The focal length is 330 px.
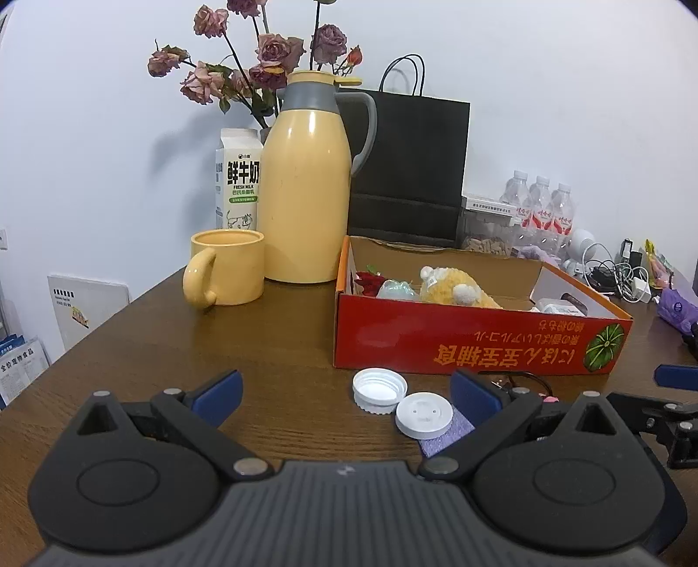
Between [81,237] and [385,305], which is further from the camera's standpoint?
[81,237]

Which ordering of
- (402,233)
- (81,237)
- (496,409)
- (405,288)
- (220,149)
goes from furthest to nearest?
1. (81,237)
2. (402,233)
3. (220,149)
4. (405,288)
5. (496,409)

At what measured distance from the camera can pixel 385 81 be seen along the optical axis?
22.72 inches

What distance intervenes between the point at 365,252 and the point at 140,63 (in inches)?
30.45

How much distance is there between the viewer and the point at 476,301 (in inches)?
10.53

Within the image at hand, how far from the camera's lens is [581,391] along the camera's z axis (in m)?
0.251

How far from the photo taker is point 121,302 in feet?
2.557

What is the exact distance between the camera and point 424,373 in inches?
10.80

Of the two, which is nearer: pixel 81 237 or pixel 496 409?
pixel 496 409

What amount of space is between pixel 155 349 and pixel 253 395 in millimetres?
118

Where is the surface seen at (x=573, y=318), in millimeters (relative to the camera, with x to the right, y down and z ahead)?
(209, 25, 248)

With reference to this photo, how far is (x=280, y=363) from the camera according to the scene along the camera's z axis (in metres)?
0.276

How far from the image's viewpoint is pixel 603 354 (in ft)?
0.867

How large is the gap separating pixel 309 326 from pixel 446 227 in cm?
34.8

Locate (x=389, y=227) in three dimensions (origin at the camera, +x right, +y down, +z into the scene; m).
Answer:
(0.076, -0.116, 0.578)

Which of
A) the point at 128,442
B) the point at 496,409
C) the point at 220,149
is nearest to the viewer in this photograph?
the point at 128,442

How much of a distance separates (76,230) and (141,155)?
1.129ft

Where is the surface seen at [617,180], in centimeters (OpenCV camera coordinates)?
(70.9, -29.1, 59.7)

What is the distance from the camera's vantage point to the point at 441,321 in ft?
0.825

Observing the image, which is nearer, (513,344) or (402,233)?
(513,344)

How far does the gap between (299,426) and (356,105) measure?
0.528 m

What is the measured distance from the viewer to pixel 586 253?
60.4 cm

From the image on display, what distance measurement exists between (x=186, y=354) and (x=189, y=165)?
0.565 metres
